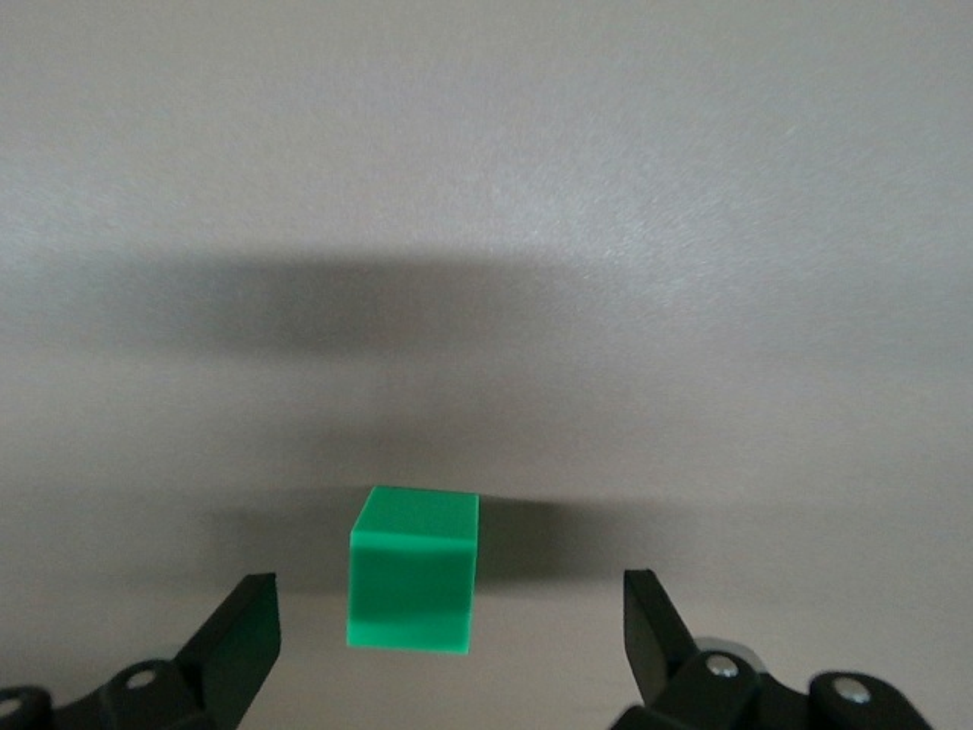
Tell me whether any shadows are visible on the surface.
Yes, there are shadows on the surface.

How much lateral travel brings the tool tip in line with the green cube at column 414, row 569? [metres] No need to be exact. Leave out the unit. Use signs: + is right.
-0.01

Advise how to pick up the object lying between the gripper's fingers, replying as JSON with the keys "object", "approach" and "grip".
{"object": "green cube", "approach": "Keep the fingers open and move in until the cube is between them, lining them up with two opposite side faces.", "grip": "Close gently and evenly on the opposite faces, then lift straight up."}

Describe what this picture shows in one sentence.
A green cube sits on a plain grey surface between the two black fingers of an open gripper, with soft shadows falling across the surface.

